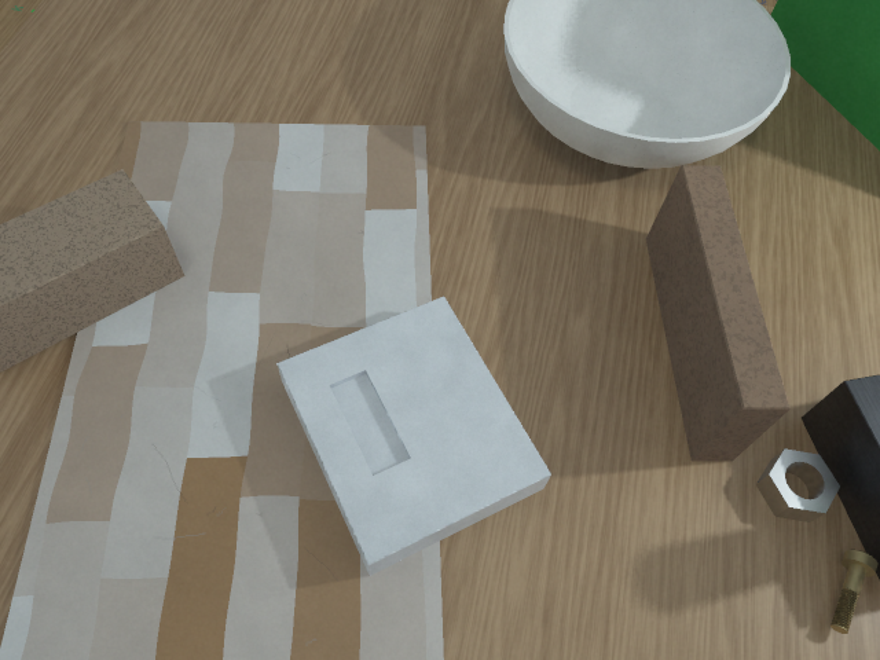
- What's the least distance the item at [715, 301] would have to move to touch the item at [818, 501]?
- about 1.6 centimeters
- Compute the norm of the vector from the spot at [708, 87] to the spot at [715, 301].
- about 23.5 centimeters
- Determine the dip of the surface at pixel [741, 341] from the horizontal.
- about 0°
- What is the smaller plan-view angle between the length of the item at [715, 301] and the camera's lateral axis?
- about 89°
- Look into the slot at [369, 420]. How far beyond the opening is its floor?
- about 0.4 centimeters
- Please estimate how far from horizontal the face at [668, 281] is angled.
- about 90°
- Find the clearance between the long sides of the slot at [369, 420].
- about 2.1 centimeters
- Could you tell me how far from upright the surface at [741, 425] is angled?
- about 0°
